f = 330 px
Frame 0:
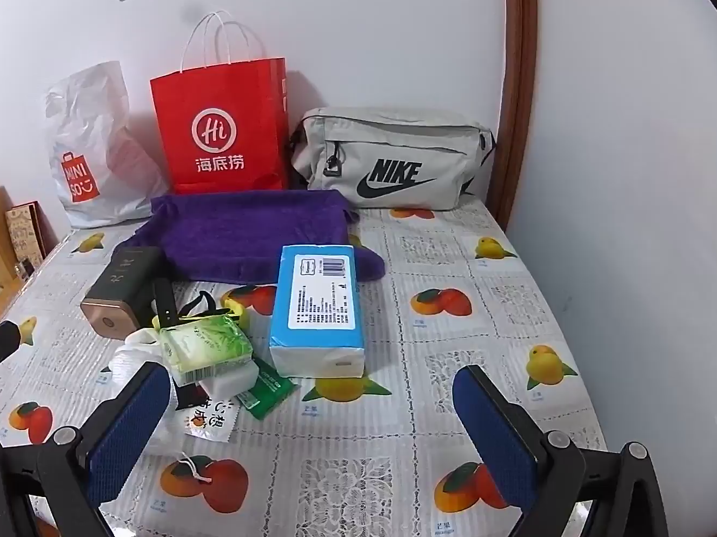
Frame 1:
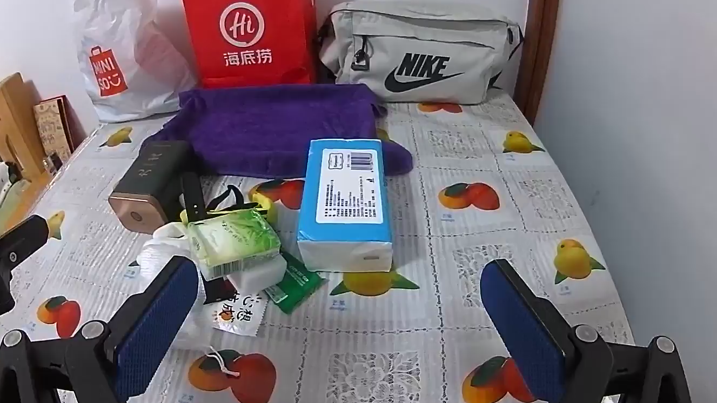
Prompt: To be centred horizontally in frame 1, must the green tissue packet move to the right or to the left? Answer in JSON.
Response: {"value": "right"}

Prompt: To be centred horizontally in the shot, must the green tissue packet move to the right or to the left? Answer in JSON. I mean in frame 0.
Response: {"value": "right"}

